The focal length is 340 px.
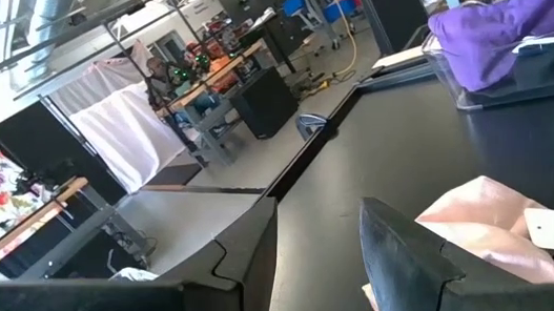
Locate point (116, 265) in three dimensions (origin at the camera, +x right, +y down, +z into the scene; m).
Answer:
(-1.323, 0.906, 2.849)

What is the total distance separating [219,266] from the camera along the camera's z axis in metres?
0.064

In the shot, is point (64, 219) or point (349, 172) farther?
point (64, 219)

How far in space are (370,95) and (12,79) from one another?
524.0 cm

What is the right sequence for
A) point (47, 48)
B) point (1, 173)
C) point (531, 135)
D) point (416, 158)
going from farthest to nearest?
point (47, 48)
point (1, 173)
point (416, 158)
point (531, 135)

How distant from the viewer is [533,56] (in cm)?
39.0

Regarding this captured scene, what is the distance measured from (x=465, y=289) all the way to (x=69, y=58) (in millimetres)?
5600

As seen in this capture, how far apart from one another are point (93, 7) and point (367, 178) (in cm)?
545.2

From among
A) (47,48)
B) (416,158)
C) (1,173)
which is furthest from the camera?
(47,48)

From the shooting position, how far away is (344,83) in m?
4.317

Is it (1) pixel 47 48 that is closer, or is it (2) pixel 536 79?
(2) pixel 536 79

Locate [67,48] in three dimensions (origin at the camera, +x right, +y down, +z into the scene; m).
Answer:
(-2.823, -1.443, 4.687)

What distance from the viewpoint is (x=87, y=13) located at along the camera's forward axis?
187.08 inches

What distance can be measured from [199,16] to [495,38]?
5192 mm

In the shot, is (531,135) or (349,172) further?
(349,172)

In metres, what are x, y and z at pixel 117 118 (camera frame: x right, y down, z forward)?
(-2.086, -0.489, 4.531)

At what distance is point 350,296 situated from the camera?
1.128ft

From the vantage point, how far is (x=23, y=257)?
2816 mm

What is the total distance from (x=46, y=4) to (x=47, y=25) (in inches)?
10.56

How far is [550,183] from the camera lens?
0.315m

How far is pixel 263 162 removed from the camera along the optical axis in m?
3.695

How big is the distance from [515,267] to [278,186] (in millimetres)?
421

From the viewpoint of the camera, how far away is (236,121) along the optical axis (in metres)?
5.083
